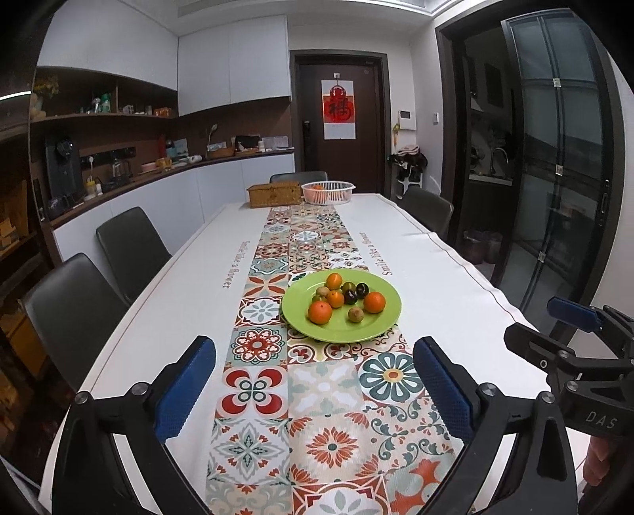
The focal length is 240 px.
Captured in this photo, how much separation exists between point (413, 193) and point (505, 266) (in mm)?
944

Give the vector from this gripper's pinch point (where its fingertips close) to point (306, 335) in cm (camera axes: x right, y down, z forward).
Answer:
(-1.3, 7.7, 26.8)

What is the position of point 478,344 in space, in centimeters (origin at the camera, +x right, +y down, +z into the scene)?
(28.3, 12.9, 33.7)

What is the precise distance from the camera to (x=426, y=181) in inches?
81.75

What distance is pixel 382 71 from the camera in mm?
1776

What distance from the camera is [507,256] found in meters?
1.220

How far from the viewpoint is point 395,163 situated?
2168 millimetres

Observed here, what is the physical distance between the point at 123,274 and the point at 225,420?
94.9cm

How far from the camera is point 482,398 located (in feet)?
0.195

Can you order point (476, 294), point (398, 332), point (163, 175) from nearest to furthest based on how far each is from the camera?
point (398, 332)
point (476, 294)
point (163, 175)

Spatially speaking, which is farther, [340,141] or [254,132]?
[340,141]

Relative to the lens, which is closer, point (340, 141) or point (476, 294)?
point (476, 294)

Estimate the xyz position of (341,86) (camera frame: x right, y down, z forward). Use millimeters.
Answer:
(281, -1885, 1994)

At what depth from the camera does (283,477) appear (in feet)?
0.631

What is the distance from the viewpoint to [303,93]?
79.59 inches

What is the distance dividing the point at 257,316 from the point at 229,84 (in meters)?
2.049

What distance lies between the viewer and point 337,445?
22.8 cm

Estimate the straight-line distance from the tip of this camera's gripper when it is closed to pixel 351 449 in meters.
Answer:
0.199

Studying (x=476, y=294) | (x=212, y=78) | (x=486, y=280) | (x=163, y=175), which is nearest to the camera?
(x=476, y=294)

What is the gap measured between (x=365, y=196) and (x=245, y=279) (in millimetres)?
934

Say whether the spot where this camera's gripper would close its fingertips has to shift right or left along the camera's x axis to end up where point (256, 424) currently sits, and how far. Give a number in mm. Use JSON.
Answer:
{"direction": "left", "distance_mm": 71}

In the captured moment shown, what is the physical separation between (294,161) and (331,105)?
33.34 inches

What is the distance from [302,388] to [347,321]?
0.152m

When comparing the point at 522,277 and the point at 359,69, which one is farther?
the point at 359,69

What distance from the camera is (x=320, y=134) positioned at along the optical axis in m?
2.248

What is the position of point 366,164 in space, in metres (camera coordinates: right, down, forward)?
(0.565, -1.121, 2.413)

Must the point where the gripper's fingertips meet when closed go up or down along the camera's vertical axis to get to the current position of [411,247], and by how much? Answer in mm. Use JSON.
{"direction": "up", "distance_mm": 100}
